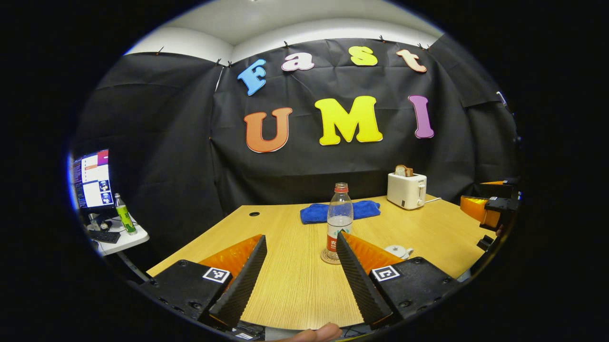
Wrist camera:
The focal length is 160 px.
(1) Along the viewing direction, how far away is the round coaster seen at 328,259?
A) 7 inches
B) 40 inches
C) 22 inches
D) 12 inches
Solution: D) 12 inches
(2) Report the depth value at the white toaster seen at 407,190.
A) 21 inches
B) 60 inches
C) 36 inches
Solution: A) 21 inches
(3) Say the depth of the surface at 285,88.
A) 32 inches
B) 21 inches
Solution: A) 32 inches
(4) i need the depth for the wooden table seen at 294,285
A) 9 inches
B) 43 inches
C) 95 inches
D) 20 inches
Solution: A) 9 inches
